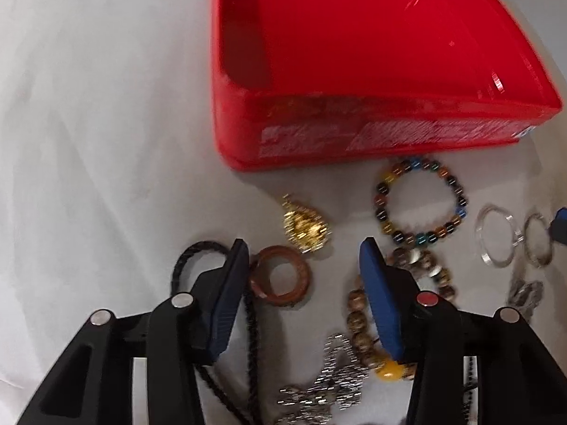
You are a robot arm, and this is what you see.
(1) Is the width of the gold charm above 10 mm? (yes/no)
Solution: yes
(2) Determine the length of the gold charm. I need it in millimeters. A rough figure will do.
Solution: 29 mm or so.
(3) How far off is the empty red tin at pixel (379, 38) from the gold charm at pixel (306, 228)? I need it in millimeters. A rough figure will do.
Solution: My estimate is 160 mm.
